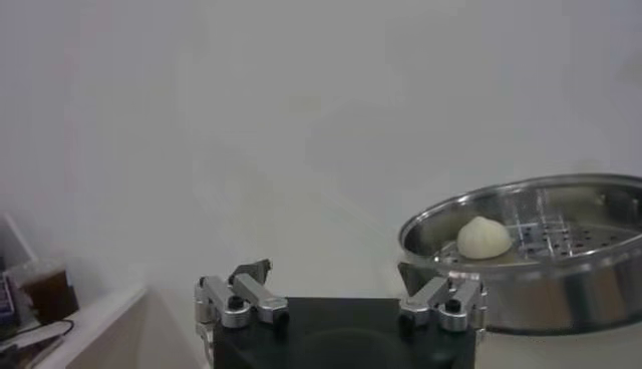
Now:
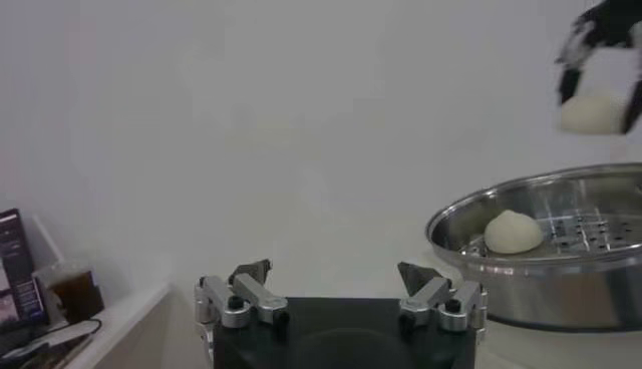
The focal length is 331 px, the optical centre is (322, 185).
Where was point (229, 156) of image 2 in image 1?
[210, 158]
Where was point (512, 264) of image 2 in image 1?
[475, 269]
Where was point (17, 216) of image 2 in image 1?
out of view
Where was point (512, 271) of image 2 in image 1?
[475, 276]
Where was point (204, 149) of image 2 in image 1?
[185, 150]
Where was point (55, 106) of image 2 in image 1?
[32, 102]
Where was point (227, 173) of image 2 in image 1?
[207, 175]
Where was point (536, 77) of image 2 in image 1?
[510, 89]
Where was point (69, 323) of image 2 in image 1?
[41, 324]
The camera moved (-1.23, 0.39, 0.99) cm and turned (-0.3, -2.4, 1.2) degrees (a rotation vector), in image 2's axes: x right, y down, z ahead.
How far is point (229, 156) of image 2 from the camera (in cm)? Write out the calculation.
In image 1: (210, 158)
Lens distortion: small
With the camera's turn undone = (210, 158) rotated by (0.3, 2.4, -1.2) degrees = (225, 159)
Parallax in x = 225 - 229 = -4 px, too small to triangulate
Estimated depth ≈ 67.0 cm
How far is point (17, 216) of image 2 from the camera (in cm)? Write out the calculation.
In image 1: out of view, so can't triangulate
Estimated depth ≈ 67.8 cm
